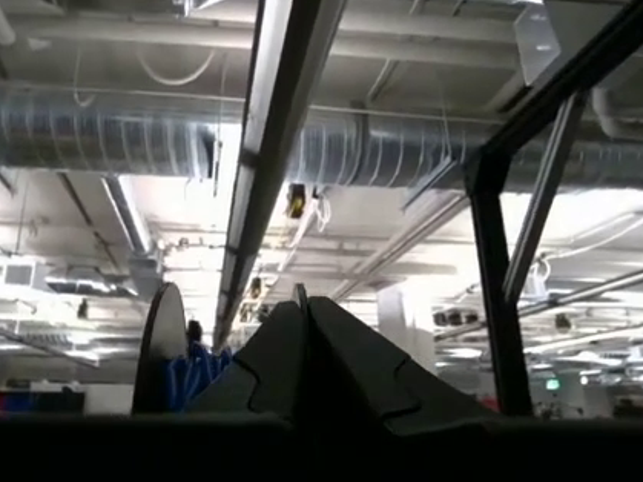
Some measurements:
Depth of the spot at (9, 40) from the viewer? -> 6.7 ft
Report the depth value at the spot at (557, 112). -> 2.2 ft
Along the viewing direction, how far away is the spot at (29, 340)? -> 16.2 ft
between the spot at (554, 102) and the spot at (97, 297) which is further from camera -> the spot at (97, 297)
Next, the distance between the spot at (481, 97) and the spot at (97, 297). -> 14.3 ft
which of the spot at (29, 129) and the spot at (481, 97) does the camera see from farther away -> the spot at (481, 97)
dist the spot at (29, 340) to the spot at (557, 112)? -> 18.3 ft
